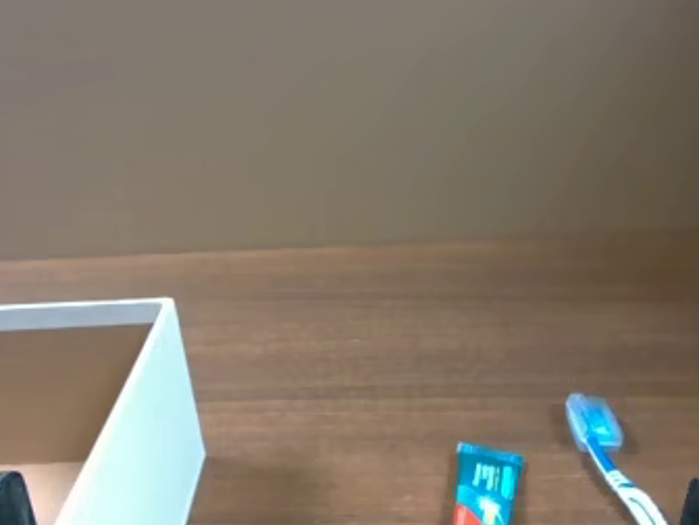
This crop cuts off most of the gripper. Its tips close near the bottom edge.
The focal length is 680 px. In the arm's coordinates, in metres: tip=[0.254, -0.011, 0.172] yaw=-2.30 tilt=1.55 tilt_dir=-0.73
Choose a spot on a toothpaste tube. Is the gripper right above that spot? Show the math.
Toothpaste tube: at (489, 467)
Spot straight below the gripper: below the picture
Gap right in the picture ≈ 0.051 m
Gap up in the picture ≈ 0.198 m
Picture right, in the arm's axes = (cos(yaw), sin(yaw)) = (cos(-2.30), sin(-2.30)) = (-0.666, -0.746)
Picture up, in the arm's axes = (-sin(yaw), cos(yaw)) = (0.746, -0.666)
Move = gap right × picture right + gap up × picture up = 0.051 × (-0.666, -0.746) + 0.198 × (0.746, -0.666) = (0.114, -0.170) m
Target = tip + move = (0.254, -0.011) + (0.114, -0.170) = (0.368, -0.181) m
Distance to move = √(0.114² + (-0.170)²) = 0.205 m
Lined up (within 0.02 m)? 0.205 ≥ 0.02, so no
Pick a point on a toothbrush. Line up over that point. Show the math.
Toothbrush: at (591, 419)
Spot straight below the gripper: below the picture
Gap right in the picture ≈ 0.113 m
Gap up in the picture ≈ 0.232 m
Picture right, in the arm's axes = (cos(yaw), sin(yaw)) = (cos(-2.30), sin(-2.30)) = (-0.666, -0.746)
Picture up, in the arm's axes = (-sin(yaw), cos(yaw)) = (0.746, -0.666)
Move = gap right × picture right + gap up × picture up = 0.113 × (-0.666, -0.746) + 0.232 × (0.746, -0.666) = (0.098, -0.239) m
Target = tip + move = (0.254, -0.011) + (0.098, -0.239) = (0.352, -0.250) m
Distance to move = √(0.098² + (-0.239)²) = 0.258 m
Lined up before the move (within 0.02 m)? 0.258 ≥ 0.02, so no
